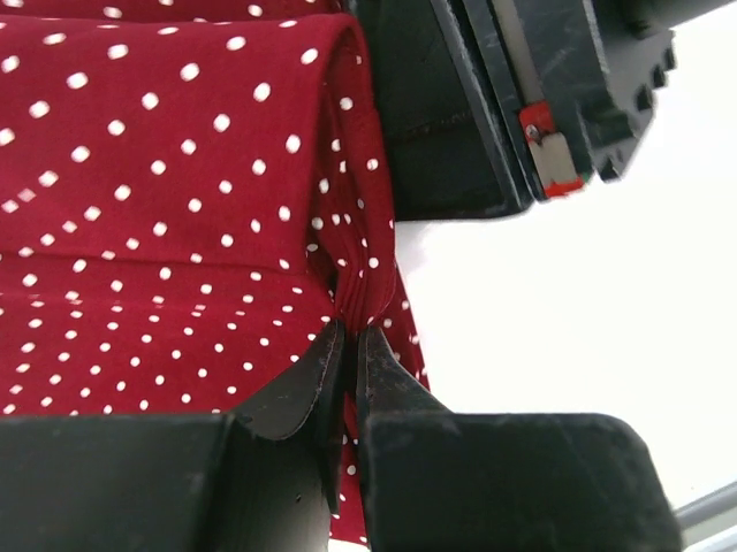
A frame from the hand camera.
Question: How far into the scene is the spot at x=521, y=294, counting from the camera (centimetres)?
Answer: about 18.4 cm

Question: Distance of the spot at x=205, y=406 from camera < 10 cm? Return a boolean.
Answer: false

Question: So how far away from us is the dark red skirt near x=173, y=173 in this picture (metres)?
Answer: about 0.120 m

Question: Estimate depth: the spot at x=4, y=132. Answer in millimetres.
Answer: about 119 mm

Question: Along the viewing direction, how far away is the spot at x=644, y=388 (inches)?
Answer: about 7.9 in

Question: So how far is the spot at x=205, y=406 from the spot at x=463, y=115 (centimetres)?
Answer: about 13.0 cm

